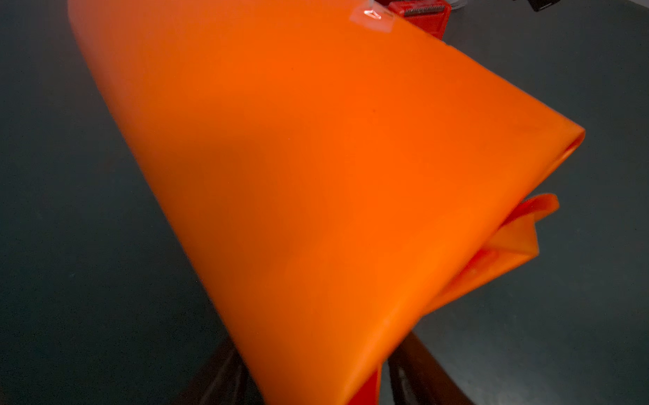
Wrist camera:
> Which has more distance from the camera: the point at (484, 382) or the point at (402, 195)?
point at (484, 382)
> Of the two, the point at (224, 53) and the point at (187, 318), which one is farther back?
point at (187, 318)
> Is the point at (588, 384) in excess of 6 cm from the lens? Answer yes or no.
yes
